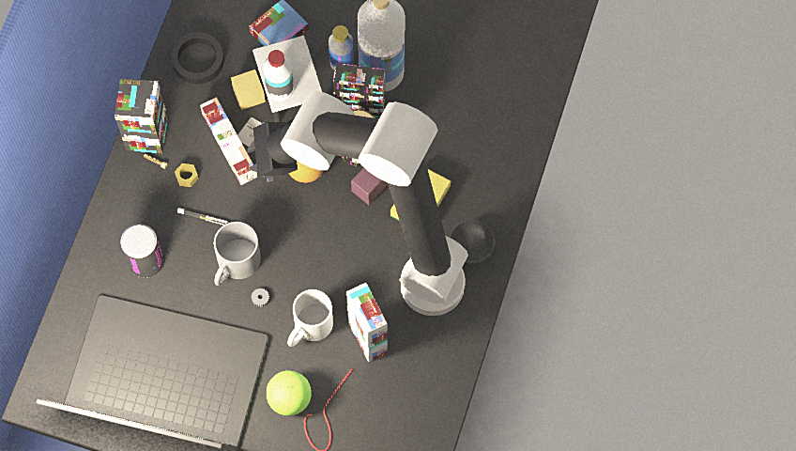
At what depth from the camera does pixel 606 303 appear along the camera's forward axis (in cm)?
434.6

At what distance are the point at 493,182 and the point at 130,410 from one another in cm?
81.0

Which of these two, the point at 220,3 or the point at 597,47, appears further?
the point at 597,47

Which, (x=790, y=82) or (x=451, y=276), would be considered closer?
(x=451, y=276)

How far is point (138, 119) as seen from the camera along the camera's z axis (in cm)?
347.2

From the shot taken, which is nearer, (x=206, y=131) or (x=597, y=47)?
(x=206, y=131)

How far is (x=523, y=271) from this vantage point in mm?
4373

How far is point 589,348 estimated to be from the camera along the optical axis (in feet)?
14.135

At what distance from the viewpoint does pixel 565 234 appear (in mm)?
4405

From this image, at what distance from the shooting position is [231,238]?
3.539 meters

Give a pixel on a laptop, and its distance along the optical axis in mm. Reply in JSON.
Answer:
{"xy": [165, 373], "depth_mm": 3453}

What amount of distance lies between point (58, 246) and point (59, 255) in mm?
34

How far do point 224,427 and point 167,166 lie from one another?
1.749 feet

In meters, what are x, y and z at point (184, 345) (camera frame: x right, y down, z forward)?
(-0.395, 0.221, 3.472)

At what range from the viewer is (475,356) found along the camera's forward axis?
3.480m

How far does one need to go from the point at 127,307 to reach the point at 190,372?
0.573ft

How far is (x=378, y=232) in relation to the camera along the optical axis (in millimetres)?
3564

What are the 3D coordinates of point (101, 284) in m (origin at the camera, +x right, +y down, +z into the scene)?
(-0.556, 0.110, 3.525)
